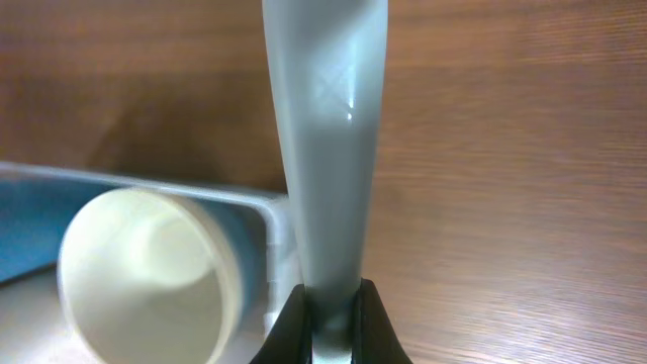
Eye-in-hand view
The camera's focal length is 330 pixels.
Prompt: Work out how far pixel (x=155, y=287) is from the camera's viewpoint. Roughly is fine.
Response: 33 cm

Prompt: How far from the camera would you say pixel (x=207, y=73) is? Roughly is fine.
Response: 33 cm

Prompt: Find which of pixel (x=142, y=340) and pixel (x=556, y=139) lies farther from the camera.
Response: pixel (x=142, y=340)

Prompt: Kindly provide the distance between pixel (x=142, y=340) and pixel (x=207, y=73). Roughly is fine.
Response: 26 cm

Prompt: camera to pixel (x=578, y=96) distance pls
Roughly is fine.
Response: 25 cm

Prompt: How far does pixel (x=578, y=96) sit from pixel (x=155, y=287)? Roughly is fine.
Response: 42 cm

